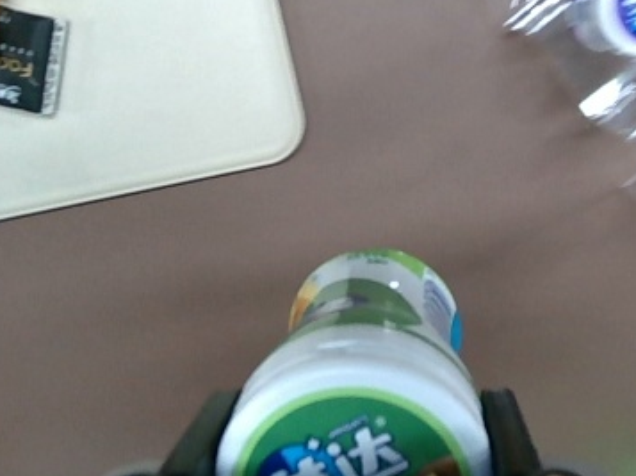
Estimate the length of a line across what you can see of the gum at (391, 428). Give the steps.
True size ≈ 4.8 cm
Endpoints: (225, 428), (483, 428)
Apparent size = 483 − 225 = 258 px
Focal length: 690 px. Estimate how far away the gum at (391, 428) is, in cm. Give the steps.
Depth = focal length × true size ÷ apparent size = 690 × 4.8 ÷ 258 = 12.8 cm
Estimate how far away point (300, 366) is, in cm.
13.1
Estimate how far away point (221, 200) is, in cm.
55.4
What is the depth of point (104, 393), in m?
0.581
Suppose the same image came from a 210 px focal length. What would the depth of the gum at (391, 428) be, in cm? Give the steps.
Depth = focal length × true size ÷ apparent size = 210 × 4.8 ÷ 258 = 3.9 cm
